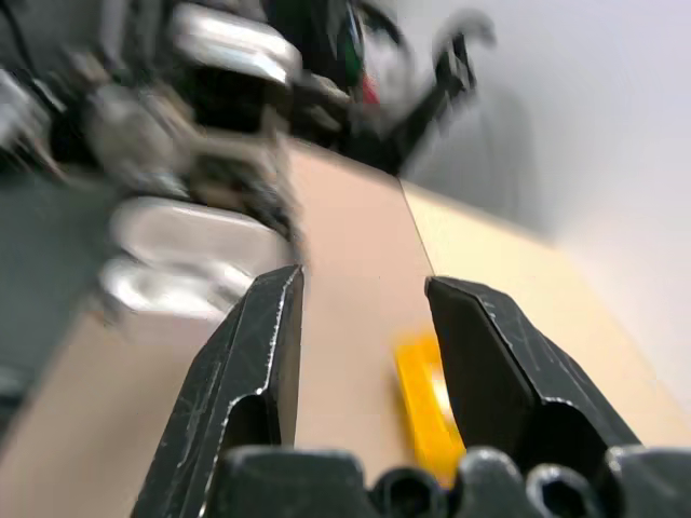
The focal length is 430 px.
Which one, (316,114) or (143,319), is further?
(316,114)

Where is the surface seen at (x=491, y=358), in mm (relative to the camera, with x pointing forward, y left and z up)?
(68, -24, -16)

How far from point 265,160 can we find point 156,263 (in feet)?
0.232

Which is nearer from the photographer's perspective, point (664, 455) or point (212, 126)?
point (664, 455)

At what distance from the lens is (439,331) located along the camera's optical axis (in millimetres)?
92

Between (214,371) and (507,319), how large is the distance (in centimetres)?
4.7

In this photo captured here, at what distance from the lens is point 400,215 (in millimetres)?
720

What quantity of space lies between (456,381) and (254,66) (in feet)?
0.463

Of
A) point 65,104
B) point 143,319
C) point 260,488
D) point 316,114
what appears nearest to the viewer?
point 260,488

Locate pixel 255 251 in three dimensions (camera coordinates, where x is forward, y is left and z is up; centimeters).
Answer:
(18.1, 3.6, 0.2)

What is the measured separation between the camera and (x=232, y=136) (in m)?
0.190

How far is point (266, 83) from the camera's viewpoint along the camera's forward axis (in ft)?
0.558

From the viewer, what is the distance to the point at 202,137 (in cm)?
19.1

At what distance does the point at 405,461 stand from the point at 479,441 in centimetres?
29.9

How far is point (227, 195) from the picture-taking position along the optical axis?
0.185m

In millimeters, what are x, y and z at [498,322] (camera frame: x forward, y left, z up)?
(70, -26, -11)

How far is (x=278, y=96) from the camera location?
0.175 metres

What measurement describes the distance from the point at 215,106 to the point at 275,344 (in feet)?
0.471

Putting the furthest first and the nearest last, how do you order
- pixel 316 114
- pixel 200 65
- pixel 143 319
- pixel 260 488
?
pixel 316 114
pixel 200 65
pixel 143 319
pixel 260 488

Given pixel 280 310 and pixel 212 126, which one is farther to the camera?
pixel 212 126

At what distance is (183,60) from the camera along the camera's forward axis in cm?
16.3

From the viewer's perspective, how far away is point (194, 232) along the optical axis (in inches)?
6.56

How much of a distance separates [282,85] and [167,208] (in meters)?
0.067
